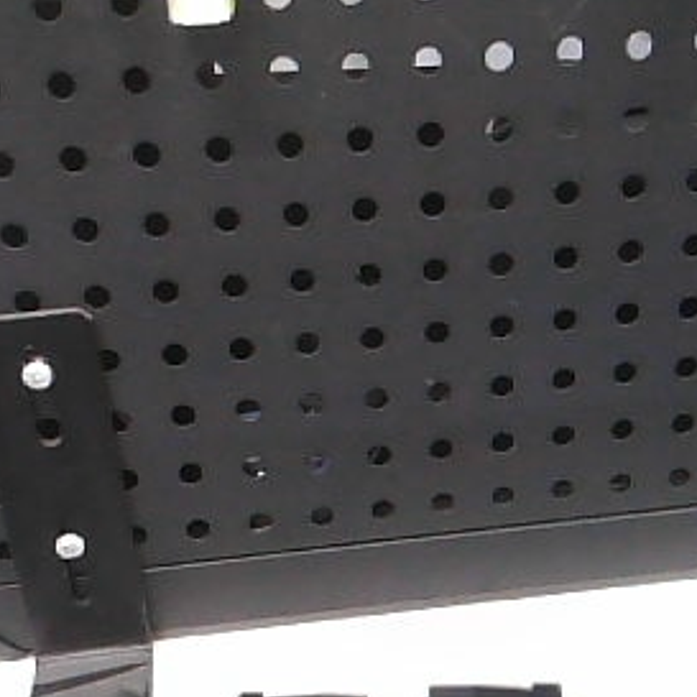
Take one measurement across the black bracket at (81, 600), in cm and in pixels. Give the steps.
Physical size: about 2.9 cm
Edges: (28, 609), (144, 590)
Size in the image = sqrt((144 - 28)^2 + (609 - 590)^2) = 118 px
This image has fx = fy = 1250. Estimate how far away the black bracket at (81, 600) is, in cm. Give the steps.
Depth = focal length * physical size / size in the image = 1250 * 2.9 / 118 = 30.7 cm
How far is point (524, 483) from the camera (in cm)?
32.8
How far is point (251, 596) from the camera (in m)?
0.33
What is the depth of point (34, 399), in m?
0.30
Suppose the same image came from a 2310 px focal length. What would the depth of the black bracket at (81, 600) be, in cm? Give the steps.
Depth = focal length * physical size / size in the image = 2310 * 2.9 / 118 = 56.8 cm
